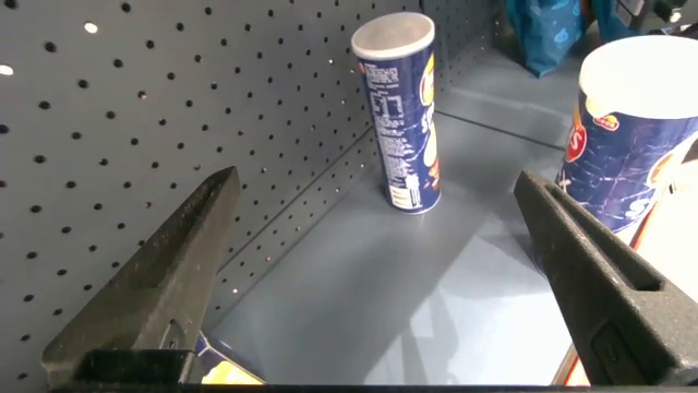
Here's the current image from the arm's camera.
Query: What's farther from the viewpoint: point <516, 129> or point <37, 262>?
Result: point <516, 129>
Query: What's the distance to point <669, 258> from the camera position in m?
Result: 0.326
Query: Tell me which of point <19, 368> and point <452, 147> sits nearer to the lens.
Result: point <19, 368>
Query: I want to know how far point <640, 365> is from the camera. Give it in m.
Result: 0.071
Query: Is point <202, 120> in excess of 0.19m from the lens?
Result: Yes.
